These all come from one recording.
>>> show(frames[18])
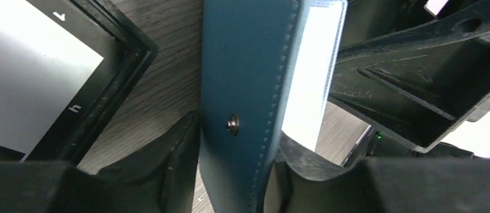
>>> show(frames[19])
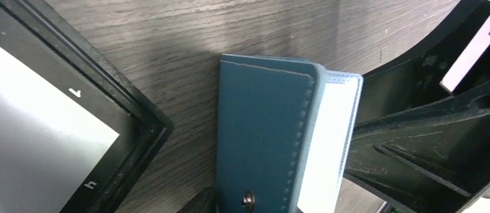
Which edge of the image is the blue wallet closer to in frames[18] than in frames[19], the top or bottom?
Top

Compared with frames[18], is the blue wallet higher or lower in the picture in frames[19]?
Lower

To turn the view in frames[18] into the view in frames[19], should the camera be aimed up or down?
Up

